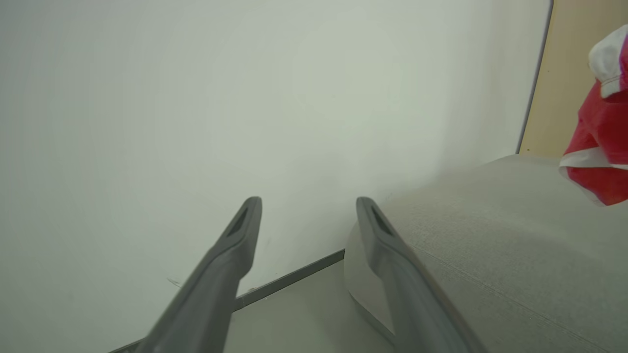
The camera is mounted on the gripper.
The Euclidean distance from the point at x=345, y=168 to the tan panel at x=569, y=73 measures 135.2 cm.
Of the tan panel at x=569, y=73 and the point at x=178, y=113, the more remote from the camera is the tan panel at x=569, y=73.
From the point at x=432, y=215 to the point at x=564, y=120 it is 133.8 cm.
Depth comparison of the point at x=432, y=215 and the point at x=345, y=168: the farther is the point at x=345, y=168.
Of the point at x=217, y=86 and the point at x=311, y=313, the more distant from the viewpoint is the point at x=311, y=313.
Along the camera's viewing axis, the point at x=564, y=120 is 121.1 cm out.
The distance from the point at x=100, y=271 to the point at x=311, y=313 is 57.3 cm.
